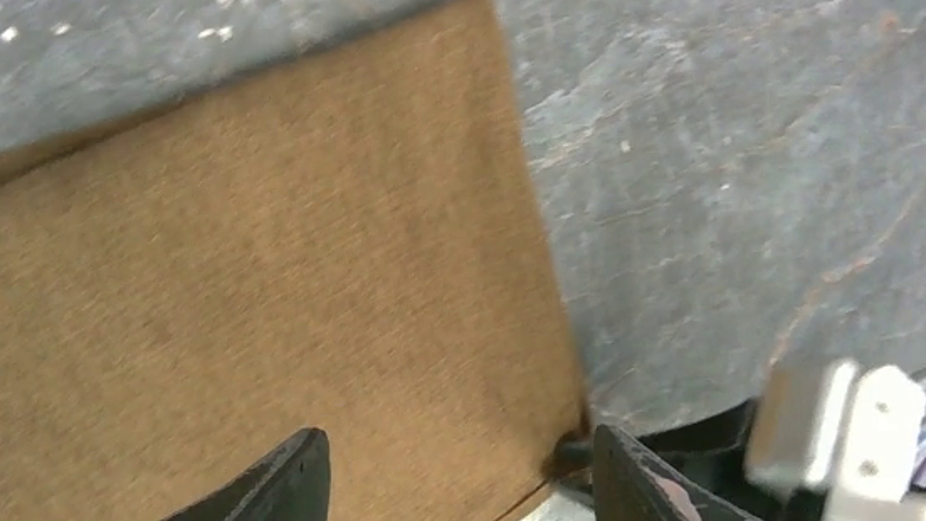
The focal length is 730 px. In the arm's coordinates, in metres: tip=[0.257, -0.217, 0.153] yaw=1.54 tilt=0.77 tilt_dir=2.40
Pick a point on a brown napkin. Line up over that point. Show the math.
Brown napkin: pixel (76, 320)
Where the gripper would land: (247, 297)
Offset right in the image: about -0.056 m
Offset up in the image: about 0.000 m
Image right, in the arm's axes = (cos(yaw), sin(yaw)) = (cos(1.54), sin(1.54)) = (0.031, 1.000)
Image up, in the arm's axes = (-sin(yaw), cos(yaw)) = (-1.000, 0.031)
Move = offset right * image right + offset up * image up = -0.056 * (0.031, 1.000) + 0.000 * (-1.000, 0.031) = (-0.002, -0.056) m
Goal = tip + move = (0.257, -0.217) + (-0.002, -0.056) = (0.255, -0.273) m
Length of the move = sqrt((-0.002)^2 + (-0.056)^2) = 0.056 m
Lined up to begin with (within 0.02 m)? 0.056 >= 0.02, so no
